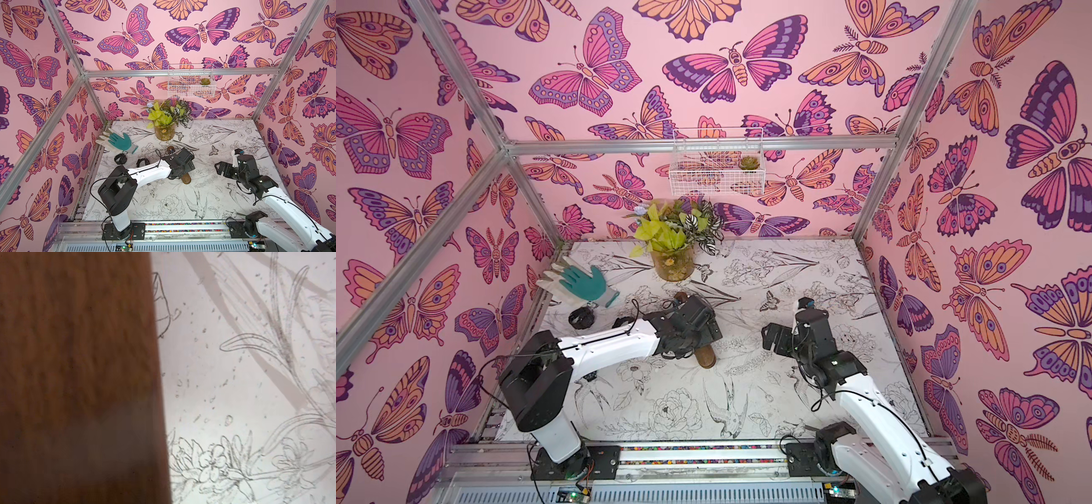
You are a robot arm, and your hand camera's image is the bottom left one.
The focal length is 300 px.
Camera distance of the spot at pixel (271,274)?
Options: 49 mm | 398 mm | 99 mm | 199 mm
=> 199 mm
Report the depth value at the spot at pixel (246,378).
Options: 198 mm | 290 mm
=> 198 mm
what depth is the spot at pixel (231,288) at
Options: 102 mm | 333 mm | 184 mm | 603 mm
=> 184 mm
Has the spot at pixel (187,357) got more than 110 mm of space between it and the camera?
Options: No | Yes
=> Yes
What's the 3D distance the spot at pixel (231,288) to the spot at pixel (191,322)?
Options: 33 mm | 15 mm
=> 33 mm
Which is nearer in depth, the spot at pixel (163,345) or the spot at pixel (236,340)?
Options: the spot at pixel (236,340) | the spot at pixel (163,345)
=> the spot at pixel (163,345)
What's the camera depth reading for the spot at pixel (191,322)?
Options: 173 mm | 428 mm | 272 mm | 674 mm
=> 173 mm
